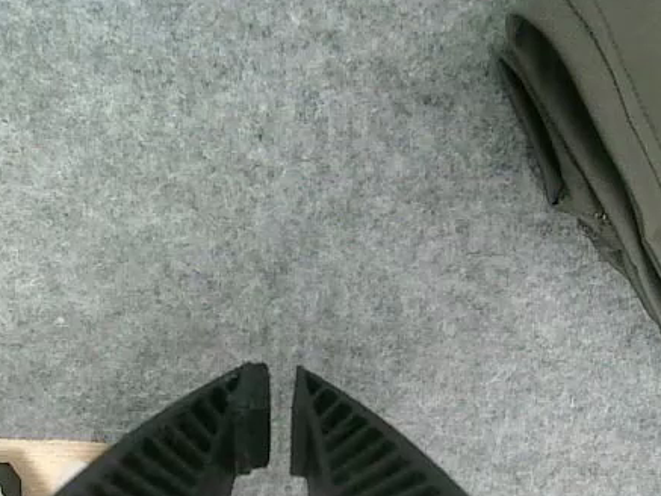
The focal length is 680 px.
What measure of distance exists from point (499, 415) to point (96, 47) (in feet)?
0.618

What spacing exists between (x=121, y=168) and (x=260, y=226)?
0.048m

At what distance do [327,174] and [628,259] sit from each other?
10.4 centimetres

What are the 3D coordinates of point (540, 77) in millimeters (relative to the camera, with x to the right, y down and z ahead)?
(65, -52, 215)

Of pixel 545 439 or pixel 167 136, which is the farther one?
pixel 545 439

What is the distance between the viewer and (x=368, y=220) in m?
0.232

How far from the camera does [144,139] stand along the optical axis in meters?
0.216

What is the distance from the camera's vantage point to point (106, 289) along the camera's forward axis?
0.221 metres

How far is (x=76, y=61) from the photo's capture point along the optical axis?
0.688 ft

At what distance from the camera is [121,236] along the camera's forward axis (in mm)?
219

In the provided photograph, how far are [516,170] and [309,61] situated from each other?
0.080 metres

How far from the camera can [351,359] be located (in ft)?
0.790

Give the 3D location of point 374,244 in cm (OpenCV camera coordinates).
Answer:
(1.5, -0.1, 23.4)

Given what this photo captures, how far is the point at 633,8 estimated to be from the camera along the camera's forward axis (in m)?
0.205

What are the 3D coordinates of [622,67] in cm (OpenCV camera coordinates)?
(8.6, -5.3, 20.6)

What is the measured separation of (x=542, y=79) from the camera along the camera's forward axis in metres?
0.215

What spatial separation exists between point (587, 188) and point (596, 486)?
123 mm

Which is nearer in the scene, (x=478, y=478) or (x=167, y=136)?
(x=167, y=136)

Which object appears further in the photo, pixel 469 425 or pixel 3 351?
pixel 469 425

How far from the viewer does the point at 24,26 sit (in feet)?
0.676

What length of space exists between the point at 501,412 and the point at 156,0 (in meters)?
0.185
